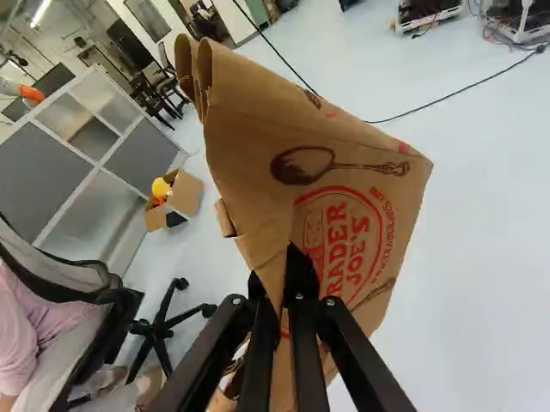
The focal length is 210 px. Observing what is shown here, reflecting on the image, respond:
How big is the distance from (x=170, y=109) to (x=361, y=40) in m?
4.24

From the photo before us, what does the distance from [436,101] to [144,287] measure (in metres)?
2.55

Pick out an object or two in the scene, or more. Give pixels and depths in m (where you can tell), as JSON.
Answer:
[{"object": "brown paper grocery bag", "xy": [249, 155]}, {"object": "dark brown spoon drawing", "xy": [303, 165], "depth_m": 0.146}]

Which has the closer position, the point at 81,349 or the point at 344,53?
the point at 81,349

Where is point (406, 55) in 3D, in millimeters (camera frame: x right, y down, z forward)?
(1145, -1475, 1868)

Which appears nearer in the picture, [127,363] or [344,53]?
[127,363]

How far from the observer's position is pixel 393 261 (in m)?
0.27

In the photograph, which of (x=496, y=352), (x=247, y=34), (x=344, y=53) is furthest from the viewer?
(x=247, y=34)

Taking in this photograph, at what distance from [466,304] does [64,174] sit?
250.9 cm

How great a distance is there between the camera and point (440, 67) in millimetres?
1563

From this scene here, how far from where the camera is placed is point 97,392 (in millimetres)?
823

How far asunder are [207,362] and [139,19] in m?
8.29

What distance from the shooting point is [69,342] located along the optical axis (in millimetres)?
596

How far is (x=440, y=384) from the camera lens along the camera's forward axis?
0.65 metres

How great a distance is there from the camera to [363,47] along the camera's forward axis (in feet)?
7.73

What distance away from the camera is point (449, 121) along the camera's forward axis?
4.058 feet

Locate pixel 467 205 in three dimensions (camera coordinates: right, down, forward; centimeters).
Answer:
(84.1, -3.9, 92.0)

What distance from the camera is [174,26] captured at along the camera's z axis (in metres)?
5.50
